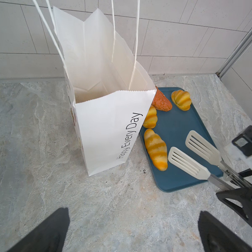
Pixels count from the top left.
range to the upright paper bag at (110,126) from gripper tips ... 15.0 cm
